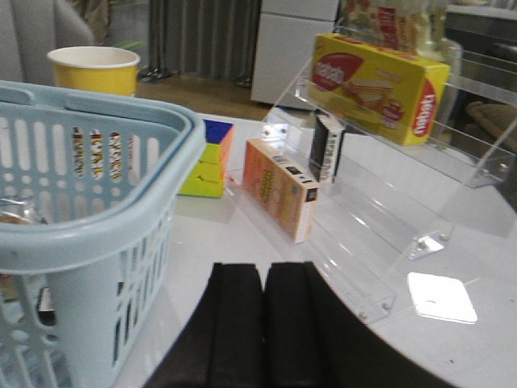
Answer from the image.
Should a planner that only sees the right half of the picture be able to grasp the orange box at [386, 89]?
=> yes
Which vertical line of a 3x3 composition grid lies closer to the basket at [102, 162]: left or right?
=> left
